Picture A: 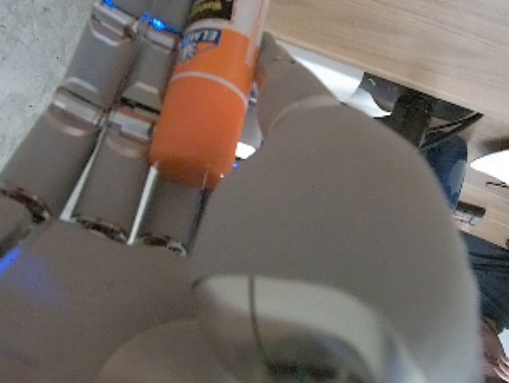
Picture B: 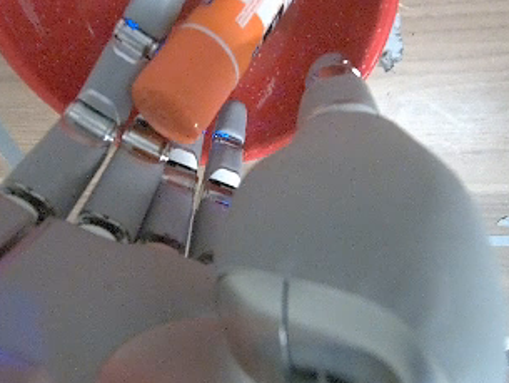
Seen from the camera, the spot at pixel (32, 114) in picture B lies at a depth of 24.7 cm.
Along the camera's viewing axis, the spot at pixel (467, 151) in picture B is 27.4 cm out.
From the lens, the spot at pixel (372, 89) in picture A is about 49.8 cm away.
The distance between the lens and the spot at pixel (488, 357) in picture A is 135.5 cm.
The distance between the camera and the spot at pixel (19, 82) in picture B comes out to 22.6 cm.
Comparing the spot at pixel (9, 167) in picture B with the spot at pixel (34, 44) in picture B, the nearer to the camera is the spot at pixel (34, 44) in picture B.
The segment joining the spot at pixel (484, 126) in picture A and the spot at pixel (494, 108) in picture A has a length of 16.6 cm.
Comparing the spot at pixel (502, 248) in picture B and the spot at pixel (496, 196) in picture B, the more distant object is the spot at pixel (502, 248) in picture B.
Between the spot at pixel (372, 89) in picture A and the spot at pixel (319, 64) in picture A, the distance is 8.4 cm.
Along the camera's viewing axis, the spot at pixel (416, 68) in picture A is 39.0 cm out.
